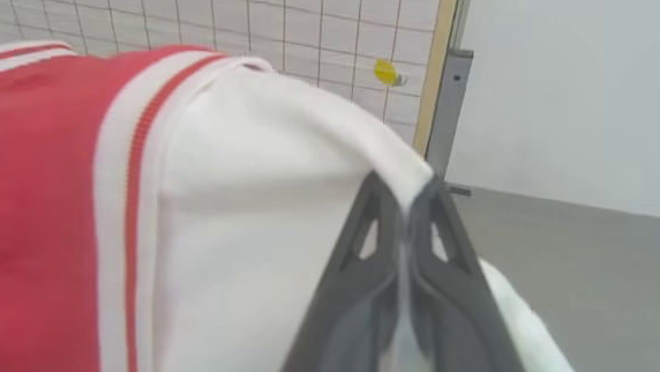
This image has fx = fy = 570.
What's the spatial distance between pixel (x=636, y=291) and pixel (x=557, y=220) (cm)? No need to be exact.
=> As the crow flies, pixel (x=636, y=291) to pixel (x=557, y=220) is 19 centimetres.
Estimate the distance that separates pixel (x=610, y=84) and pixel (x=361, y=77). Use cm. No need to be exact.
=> The segment joining pixel (x=610, y=84) and pixel (x=361, y=77) has a length of 44 centimetres.
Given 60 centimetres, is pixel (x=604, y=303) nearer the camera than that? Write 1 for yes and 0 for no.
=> 0
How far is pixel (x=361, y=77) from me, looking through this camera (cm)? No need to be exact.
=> Relative to the camera, pixel (x=361, y=77) sits at a depth of 78 centimetres.
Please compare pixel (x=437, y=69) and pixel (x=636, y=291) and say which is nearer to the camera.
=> Between pixel (x=437, y=69) and pixel (x=636, y=291), the lens is nearest to pixel (x=437, y=69).
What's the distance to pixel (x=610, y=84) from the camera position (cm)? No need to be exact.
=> Relative to the camera, pixel (x=610, y=84) sits at a depth of 90 centimetres.
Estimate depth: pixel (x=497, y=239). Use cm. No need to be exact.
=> The camera is separated from pixel (x=497, y=239) by 112 centimetres.
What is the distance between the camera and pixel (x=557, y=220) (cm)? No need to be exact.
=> From where the picture was taken, pixel (x=557, y=220) is about 113 centimetres away.
